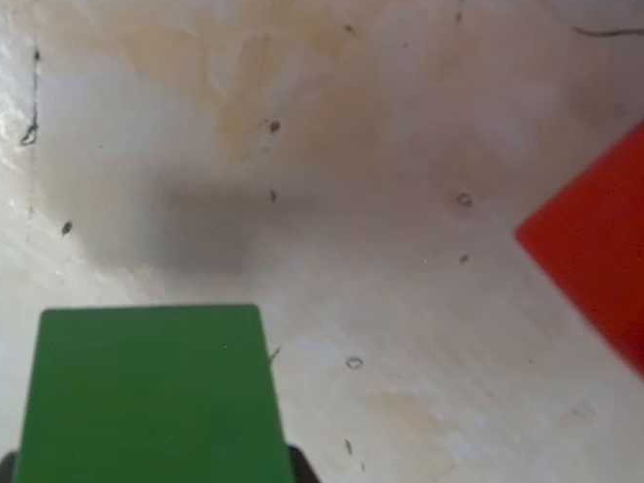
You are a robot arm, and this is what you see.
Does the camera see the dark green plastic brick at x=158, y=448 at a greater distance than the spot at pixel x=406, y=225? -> No
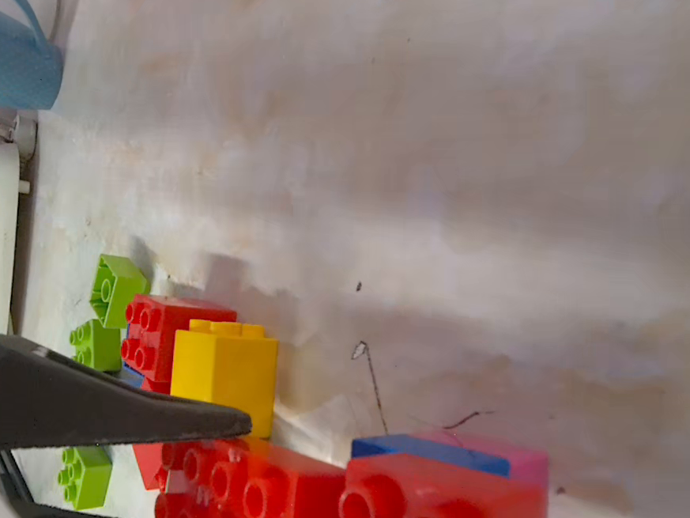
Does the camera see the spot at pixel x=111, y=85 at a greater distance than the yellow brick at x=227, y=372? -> Yes
